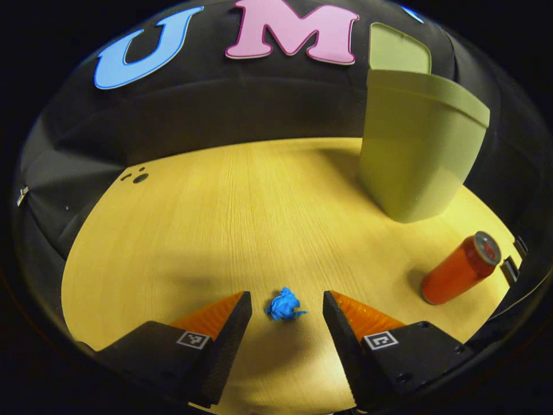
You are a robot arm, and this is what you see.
Input: does the camera sit more than 6 in from the wooden desktop at pixel [237, 219]
True or false?
Output: True.
Input: does the camera sit more than 14 in from the point at [186, 142]
True or false?
Output: True.
Input: does the camera sit more than 5 in from the point at [402, 187]
True or false?
Output: True.
Input: does the camera sit more than 4 in from the green desktop garbage bin at pixel [417, 155]
True or false?
Output: True.
Input: does the camera sit more than 10 in from the crumpled paper at pixel [284, 305]
True or false?
Output: False.
Input: does the camera sit more than 8 in from the point at [230, 94]
True or false?
Output: True.
Input: Between the point at [332, 315] and the point at [132, 226], which is at greater depth?
Output: The point at [132, 226].
